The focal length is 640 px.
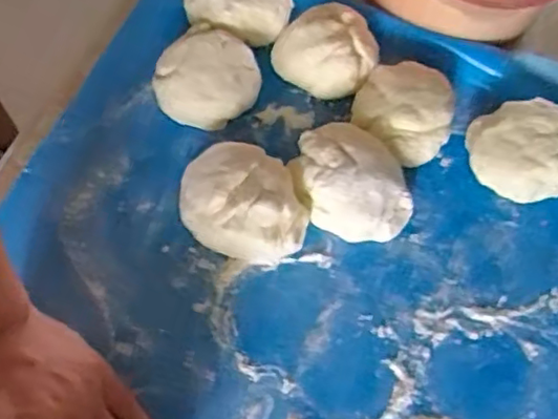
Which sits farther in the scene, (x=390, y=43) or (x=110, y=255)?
(x=390, y=43)

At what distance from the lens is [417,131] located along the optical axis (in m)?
0.501

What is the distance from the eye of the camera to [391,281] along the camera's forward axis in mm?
488

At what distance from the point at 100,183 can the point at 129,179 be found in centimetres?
2.4

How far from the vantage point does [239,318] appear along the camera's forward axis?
47.6 centimetres

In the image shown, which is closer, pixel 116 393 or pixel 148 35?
pixel 116 393

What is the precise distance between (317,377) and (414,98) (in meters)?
0.224

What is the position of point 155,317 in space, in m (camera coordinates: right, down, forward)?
(-0.092, 0.079, 0.473)

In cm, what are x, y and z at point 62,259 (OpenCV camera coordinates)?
(-16.8, 3.8, 48.8)

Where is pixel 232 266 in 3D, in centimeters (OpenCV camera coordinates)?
(-3.7, 4.3, 49.2)

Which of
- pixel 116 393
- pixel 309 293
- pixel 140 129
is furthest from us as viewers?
pixel 140 129

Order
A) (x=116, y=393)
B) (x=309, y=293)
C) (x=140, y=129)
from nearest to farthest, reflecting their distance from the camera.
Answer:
(x=116, y=393), (x=309, y=293), (x=140, y=129)

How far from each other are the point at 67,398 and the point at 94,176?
0.180 meters

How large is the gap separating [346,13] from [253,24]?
0.261ft

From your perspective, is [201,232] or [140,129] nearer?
[201,232]

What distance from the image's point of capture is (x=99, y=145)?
53.3 centimetres

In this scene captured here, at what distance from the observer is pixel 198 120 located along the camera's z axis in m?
0.519

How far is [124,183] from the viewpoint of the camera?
518 mm

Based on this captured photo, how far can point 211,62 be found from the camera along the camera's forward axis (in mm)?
505

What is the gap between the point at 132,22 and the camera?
0.564m

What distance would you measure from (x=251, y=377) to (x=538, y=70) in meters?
0.348

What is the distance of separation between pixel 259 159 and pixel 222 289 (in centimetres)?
10.2

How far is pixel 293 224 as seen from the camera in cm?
47.1
